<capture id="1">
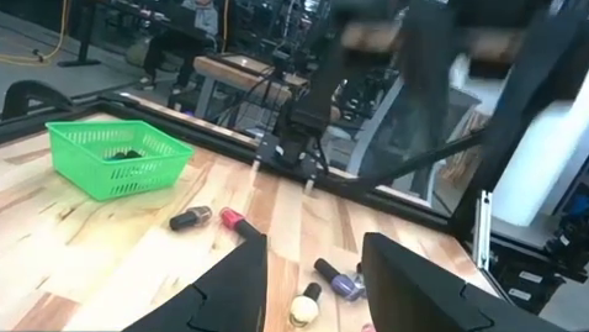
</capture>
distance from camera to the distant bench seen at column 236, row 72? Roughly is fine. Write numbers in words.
Seven feet.
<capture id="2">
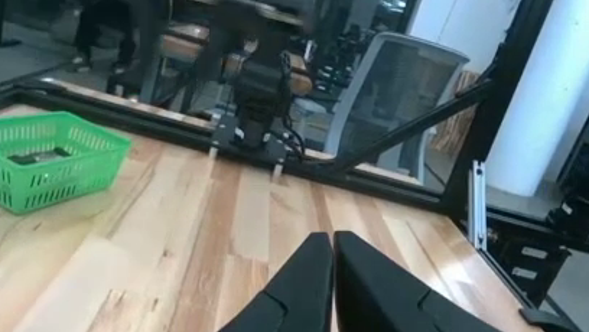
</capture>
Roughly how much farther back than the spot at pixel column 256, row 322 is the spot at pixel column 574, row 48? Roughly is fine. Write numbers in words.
Eleven feet.
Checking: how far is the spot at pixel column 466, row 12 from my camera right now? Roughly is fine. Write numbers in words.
Twelve feet.
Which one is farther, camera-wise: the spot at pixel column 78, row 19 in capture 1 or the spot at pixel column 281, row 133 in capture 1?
The spot at pixel column 78, row 19 in capture 1.
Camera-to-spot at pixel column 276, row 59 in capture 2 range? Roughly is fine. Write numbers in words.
Two feet.
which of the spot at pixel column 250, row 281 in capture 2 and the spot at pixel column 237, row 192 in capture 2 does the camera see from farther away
The spot at pixel column 237, row 192 in capture 2.
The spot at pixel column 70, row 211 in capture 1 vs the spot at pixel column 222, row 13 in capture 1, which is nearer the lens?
The spot at pixel column 70, row 211 in capture 1.
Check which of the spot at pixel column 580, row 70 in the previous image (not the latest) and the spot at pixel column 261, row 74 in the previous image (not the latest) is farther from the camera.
The spot at pixel column 261, row 74 in the previous image (not the latest).
